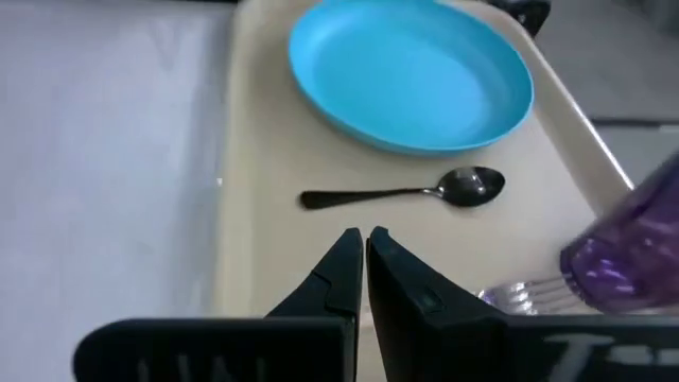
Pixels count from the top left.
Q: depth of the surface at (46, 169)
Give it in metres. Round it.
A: Around 0.27 metres.
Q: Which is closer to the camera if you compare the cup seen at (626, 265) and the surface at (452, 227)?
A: The cup seen at (626, 265) is closer.
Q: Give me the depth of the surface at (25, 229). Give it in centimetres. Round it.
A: It's 24 centimetres away.
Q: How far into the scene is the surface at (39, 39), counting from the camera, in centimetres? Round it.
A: Maybe 35 centimetres.
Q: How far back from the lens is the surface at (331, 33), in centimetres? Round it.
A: The surface at (331, 33) sits about 39 centimetres away.
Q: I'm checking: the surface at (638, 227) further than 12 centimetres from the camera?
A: Yes
